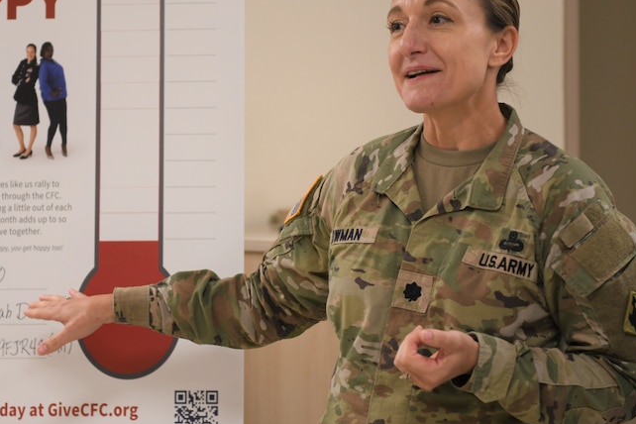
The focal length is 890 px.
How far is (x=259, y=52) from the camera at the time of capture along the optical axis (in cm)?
263

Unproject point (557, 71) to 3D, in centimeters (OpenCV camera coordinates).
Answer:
(71, -42, 270)

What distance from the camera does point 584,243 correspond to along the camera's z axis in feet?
4.32

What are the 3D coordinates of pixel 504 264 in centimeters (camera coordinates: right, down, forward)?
(28, 8, 134)

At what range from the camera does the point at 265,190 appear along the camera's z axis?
2.63 metres

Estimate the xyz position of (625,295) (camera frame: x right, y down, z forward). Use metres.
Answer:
(0.44, 0.12, 1.32)

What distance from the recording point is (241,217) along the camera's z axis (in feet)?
5.70

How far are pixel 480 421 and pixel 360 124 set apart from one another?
56.4 inches

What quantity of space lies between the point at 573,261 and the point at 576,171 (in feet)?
0.48

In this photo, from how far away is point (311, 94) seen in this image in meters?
2.65

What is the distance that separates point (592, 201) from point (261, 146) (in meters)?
1.43

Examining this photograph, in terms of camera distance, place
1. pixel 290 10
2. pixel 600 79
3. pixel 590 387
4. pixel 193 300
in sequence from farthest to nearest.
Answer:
1. pixel 600 79
2. pixel 290 10
3. pixel 193 300
4. pixel 590 387

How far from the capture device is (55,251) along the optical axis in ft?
5.64

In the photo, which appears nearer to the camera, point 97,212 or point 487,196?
point 487,196

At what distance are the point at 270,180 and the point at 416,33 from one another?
4.12ft

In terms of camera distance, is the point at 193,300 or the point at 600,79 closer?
the point at 193,300

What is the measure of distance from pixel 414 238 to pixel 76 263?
70cm

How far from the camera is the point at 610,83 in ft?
12.1

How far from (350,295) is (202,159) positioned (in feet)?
1.55

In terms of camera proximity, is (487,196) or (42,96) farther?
(42,96)

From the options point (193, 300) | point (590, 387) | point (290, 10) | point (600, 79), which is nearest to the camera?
point (590, 387)

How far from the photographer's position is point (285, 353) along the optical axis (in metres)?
2.46

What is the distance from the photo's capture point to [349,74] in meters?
2.66
